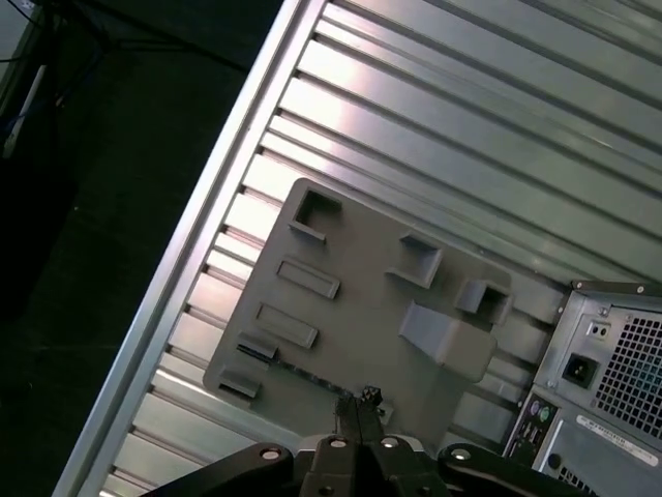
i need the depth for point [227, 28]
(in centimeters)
120.3

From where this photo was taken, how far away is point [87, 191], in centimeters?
117.5

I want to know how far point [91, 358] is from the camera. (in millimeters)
1154

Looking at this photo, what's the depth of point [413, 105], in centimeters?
38.2

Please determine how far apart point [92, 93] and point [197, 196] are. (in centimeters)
107.9

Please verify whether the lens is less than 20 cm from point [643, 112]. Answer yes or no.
No.

